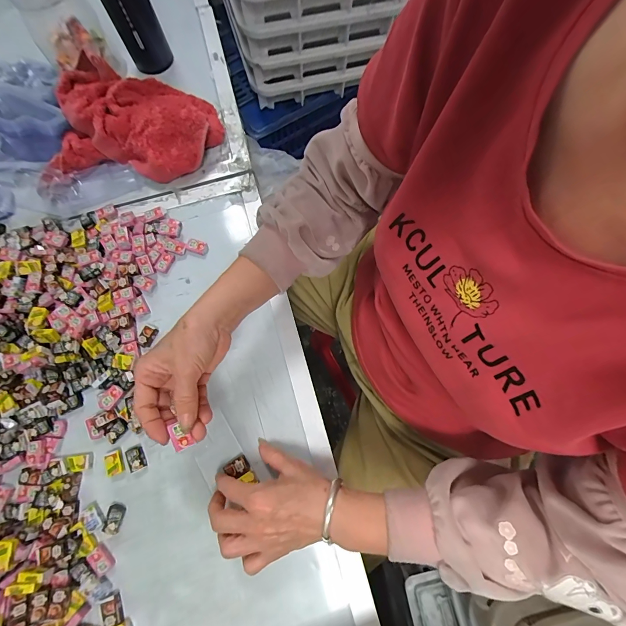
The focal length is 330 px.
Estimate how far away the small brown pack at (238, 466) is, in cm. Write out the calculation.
Opposite edges: (223, 473), (246, 457)
True span ≈ 3.1 cm
Span in pixels = √((246 − 223)² + (473 − 457)²) = 28 px
Depth = focal length × true span ÷ span in pixels = 330 × 3.1 ÷ 28 = 36.5 cm
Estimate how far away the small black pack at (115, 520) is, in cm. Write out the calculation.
Opposite edges: (119, 502), (108, 535)
True span ≈ 3.8 cm
Span in pixels = √((119 − 108)² + (535 − 502)²) = 35 px
Depth = focal length × true span ÷ span in pixels = 330 × 3.8 ÷ 35 = 35.8 cm
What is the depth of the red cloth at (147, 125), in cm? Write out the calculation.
Opposite edges: (63, 138), (224, 138)
True span ≈ 23.3 cm
Span in pixels = 224 − 63 = 161 px
Depth = focal length × true span ÷ span in pixels = 330 × 23.3 ÷ 161 = 47.8 cm
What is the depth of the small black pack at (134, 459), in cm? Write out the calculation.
Opposite edges: (132, 447), (140, 470)
True span ≈ 2.9 cm
Span in pixels = √((140 − 132)² + (470 − 447)²) = 24 px
Depth = focal length × true span ÷ span in pixels = 330 × 2.9 ÷ 24 = 39.9 cm
